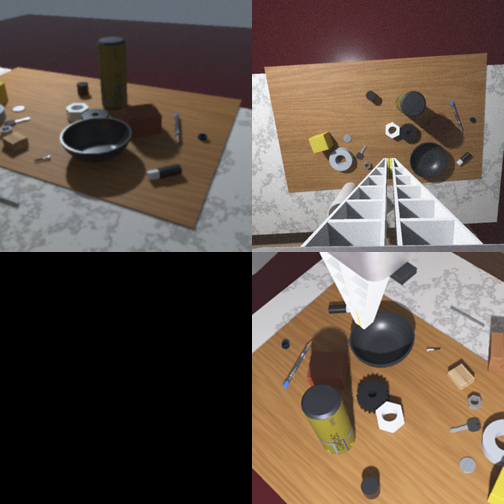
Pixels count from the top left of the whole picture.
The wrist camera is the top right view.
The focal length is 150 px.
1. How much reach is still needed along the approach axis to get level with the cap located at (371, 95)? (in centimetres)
About 26.9 centimetres
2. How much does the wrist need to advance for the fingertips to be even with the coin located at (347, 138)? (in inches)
About 11.3 inches
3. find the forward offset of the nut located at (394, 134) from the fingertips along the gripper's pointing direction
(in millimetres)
About 276 millimetres
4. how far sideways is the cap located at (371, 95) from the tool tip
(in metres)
Left by 0.047 metres
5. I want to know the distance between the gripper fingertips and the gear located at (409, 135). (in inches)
About 11.2 inches
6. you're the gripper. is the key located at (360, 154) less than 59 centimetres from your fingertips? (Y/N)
Y
